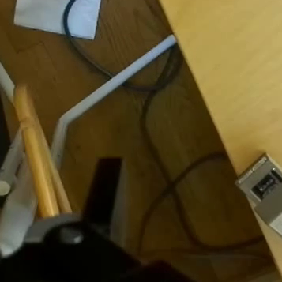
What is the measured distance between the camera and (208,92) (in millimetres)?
462

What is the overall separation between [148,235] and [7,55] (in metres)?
0.526

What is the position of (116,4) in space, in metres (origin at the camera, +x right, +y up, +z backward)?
(-0.049, 0.276, -1.157)

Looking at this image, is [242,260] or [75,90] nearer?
[75,90]

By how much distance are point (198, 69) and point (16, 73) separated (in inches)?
31.80

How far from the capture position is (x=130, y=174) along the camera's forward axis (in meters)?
1.315

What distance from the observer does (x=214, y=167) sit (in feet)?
4.325

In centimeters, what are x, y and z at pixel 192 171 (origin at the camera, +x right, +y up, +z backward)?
(12.0, -6.9, -131.9)

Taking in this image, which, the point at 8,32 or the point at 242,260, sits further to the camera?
the point at 242,260

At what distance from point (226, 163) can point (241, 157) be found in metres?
0.838

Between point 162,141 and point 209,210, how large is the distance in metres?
0.213

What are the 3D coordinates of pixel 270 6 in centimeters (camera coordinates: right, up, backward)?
(10.1, 10.4, -43.9)

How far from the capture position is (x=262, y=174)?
0.475 meters

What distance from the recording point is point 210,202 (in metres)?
1.353

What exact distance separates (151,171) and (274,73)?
2.848 feet

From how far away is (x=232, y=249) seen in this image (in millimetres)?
1406

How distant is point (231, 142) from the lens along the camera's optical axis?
480 mm

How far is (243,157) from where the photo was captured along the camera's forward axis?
486mm

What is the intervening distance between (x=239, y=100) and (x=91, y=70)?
769 millimetres

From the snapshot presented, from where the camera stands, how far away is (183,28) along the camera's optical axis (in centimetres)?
44.2
